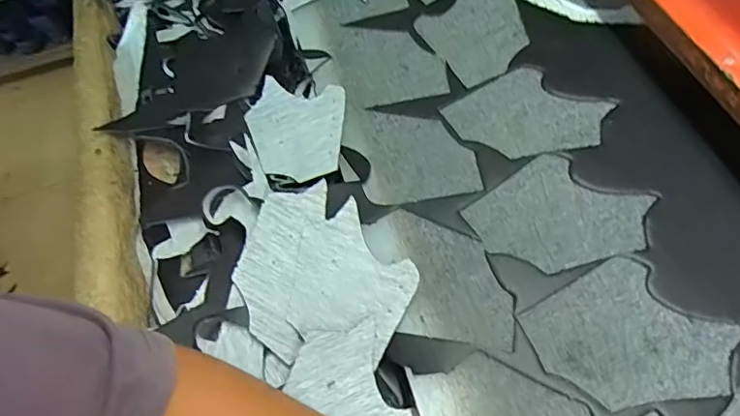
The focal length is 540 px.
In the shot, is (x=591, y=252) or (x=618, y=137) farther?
(x=618, y=137)

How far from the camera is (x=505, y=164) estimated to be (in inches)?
17.95

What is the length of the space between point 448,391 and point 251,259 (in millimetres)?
181

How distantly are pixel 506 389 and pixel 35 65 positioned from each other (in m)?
1.610

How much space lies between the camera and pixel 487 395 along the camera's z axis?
1.189 ft

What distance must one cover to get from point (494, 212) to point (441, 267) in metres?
0.065

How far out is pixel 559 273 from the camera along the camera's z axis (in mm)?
402

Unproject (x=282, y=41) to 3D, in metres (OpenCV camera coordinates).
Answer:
(-0.092, -0.175, 0.566)

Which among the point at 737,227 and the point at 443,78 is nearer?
the point at 737,227

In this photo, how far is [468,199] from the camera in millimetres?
443

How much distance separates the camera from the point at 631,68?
18.90 inches

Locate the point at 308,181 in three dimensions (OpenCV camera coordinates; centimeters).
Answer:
(-5.3, -2.3, 46.8)

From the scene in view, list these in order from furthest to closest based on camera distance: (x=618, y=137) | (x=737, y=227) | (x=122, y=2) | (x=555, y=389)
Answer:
1. (x=122, y=2)
2. (x=618, y=137)
3. (x=737, y=227)
4. (x=555, y=389)

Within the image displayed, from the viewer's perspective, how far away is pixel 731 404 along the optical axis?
339mm

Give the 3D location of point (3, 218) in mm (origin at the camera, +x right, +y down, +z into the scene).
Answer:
(-1111, 31, 1635)

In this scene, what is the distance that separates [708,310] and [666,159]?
0.127 meters

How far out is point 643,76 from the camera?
0.475 metres

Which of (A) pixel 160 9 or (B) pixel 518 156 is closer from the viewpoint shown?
(B) pixel 518 156

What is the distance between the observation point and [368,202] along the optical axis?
44.9cm

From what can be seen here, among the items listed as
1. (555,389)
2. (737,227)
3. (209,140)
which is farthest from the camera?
(209,140)

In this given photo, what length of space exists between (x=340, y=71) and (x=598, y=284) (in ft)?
0.984

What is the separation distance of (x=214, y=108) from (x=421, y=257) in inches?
10.29

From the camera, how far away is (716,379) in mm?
348
